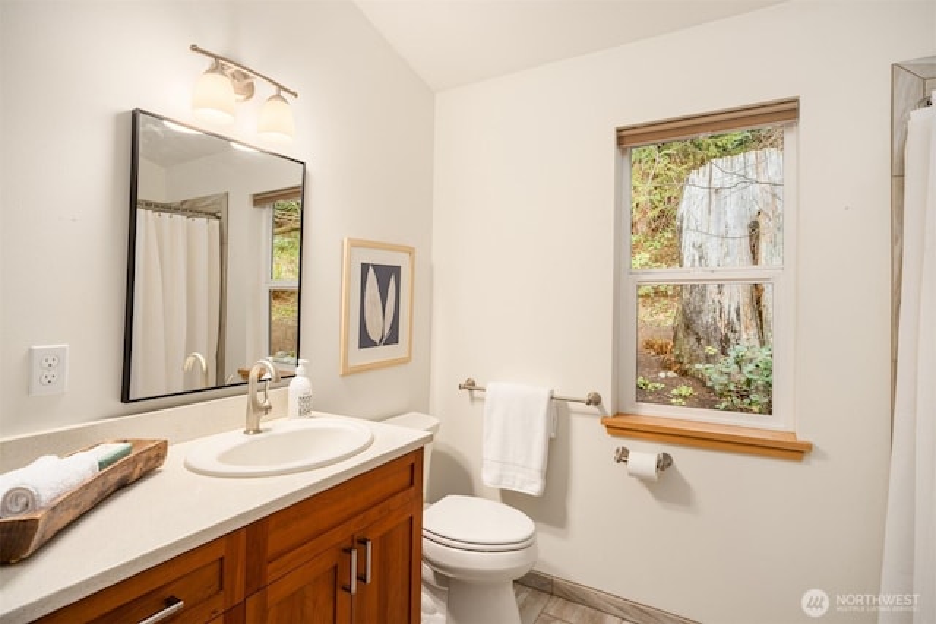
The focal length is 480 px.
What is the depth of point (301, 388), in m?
1.600
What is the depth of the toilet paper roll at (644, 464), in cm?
183.3
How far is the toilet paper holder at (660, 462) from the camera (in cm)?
187.4
